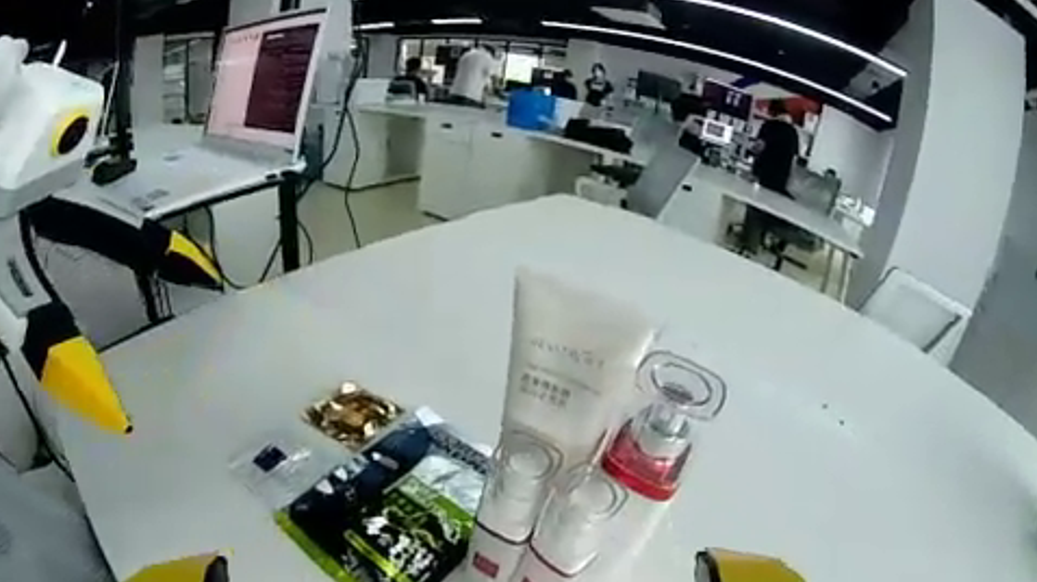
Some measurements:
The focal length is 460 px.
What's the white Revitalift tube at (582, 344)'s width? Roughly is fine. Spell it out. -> five centimetres
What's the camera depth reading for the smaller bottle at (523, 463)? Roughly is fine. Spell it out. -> nineteen centimetres
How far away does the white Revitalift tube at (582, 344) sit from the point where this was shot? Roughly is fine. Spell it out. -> eighteen centimetres
